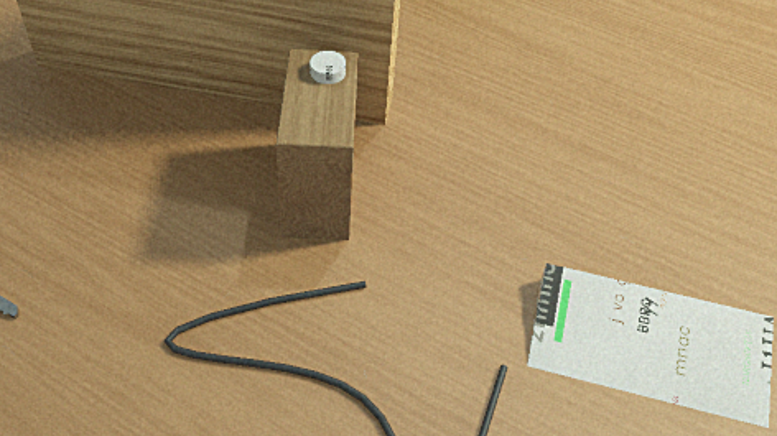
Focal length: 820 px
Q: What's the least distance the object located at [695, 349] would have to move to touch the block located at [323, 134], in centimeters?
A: 9.8
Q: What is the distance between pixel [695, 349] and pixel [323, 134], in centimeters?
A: 19.7
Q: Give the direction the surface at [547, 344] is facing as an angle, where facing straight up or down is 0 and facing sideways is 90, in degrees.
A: 16
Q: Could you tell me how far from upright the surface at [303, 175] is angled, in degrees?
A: 0
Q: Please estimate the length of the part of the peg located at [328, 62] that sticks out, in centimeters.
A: 0.6
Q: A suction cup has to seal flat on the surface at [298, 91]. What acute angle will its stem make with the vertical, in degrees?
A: 0
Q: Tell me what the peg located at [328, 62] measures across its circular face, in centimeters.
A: 1.7
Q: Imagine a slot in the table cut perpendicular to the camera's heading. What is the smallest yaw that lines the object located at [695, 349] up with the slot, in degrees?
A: 14
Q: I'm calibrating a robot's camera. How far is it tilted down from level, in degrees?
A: 51
